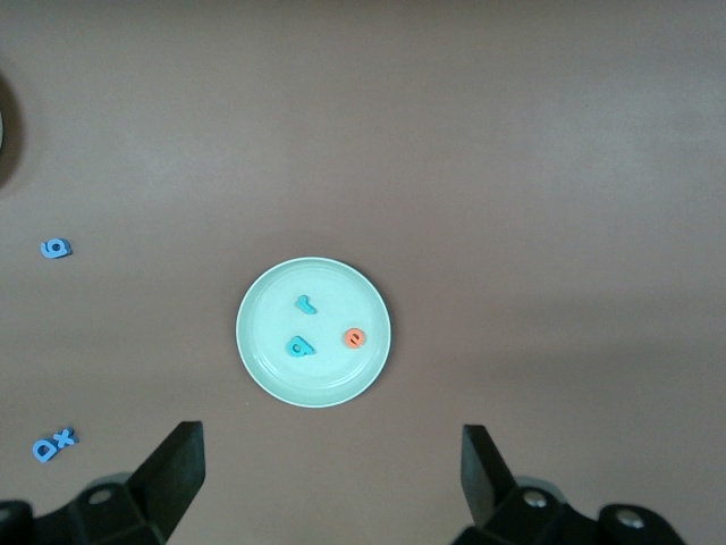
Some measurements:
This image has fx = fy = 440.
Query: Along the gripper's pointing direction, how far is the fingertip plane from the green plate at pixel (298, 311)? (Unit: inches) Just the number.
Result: 16.3
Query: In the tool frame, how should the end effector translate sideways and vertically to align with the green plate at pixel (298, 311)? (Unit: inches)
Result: 2.9 left, 1.5 down
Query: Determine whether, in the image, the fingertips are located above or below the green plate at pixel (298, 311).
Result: below
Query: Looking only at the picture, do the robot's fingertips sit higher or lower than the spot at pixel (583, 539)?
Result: higher
